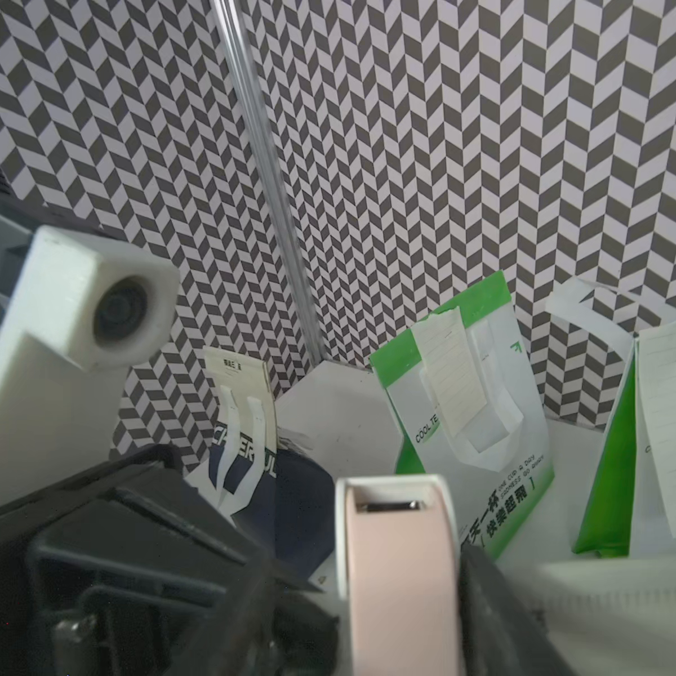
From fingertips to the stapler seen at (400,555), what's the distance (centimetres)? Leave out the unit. 2.1
